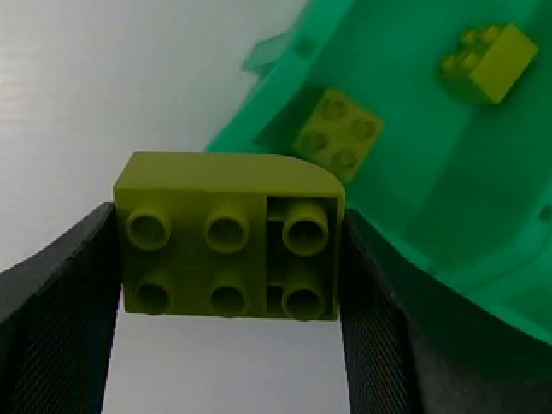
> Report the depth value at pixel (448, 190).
30.9 centimetres.
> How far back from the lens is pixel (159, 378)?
30.3 centimetres.
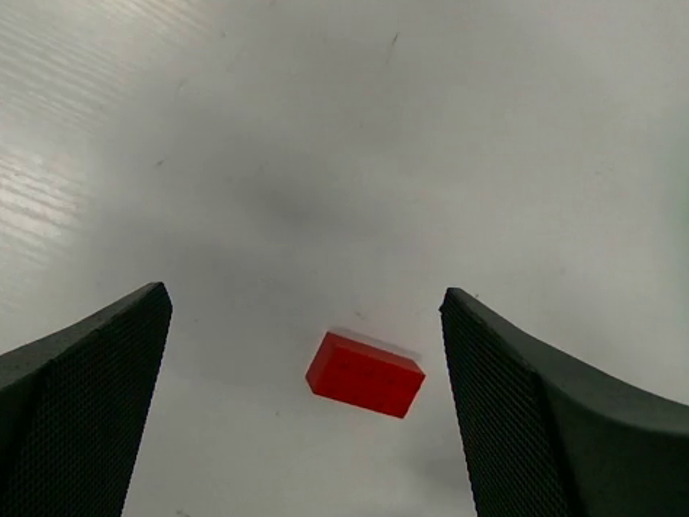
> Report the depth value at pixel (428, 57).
30.2 centimetres.
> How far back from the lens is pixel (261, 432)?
34.4 centimetres.
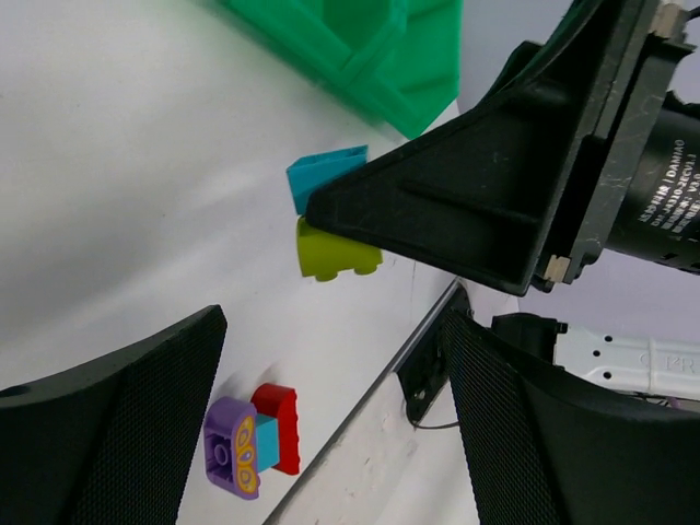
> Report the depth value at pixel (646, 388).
39.3 centimetres.
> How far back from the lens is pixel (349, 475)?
40.0 centimetres.
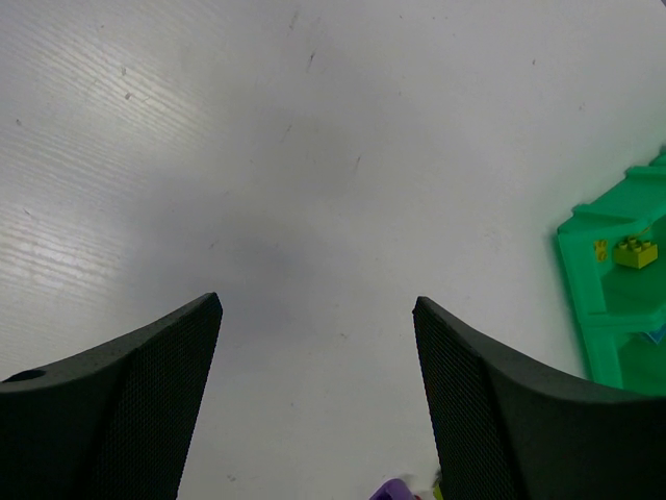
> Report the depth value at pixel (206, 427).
34.2 centimetres.
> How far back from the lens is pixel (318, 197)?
33.4 centimetres.
